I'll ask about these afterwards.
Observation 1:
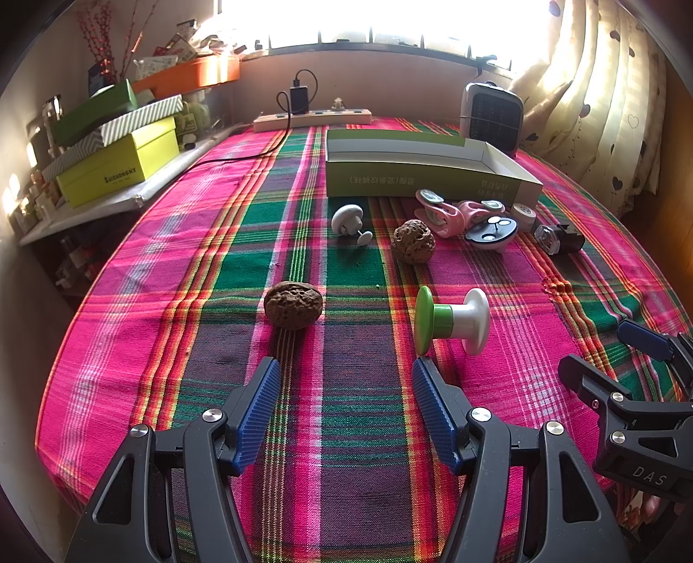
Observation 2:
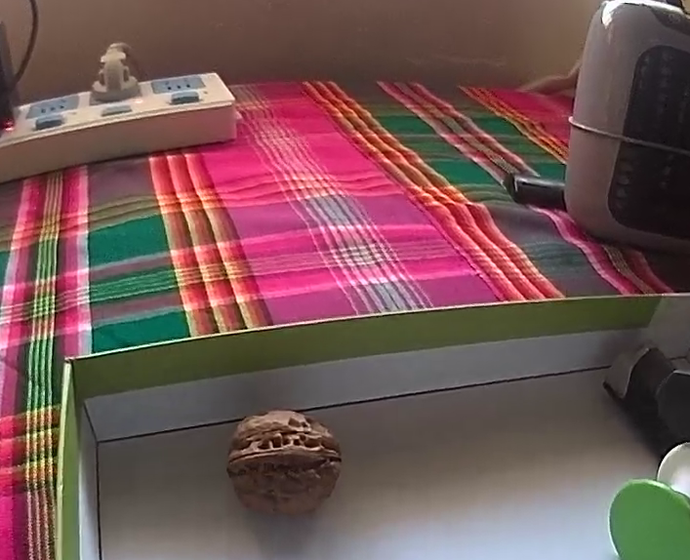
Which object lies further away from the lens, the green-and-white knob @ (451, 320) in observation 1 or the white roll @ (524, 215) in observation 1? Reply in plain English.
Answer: The white roll is further.
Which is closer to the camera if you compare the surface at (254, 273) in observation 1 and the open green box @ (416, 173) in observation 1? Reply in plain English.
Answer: Should be the surface at (254, 273) in observation 1.
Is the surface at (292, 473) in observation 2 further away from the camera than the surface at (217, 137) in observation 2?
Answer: no
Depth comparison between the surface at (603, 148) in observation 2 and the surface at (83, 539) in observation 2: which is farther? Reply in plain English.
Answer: The farther one is the surface at (603, 148) in observation 2.
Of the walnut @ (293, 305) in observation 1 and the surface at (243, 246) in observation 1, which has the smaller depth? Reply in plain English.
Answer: The walnut @ (293, 305) in observation 1 sits closer.
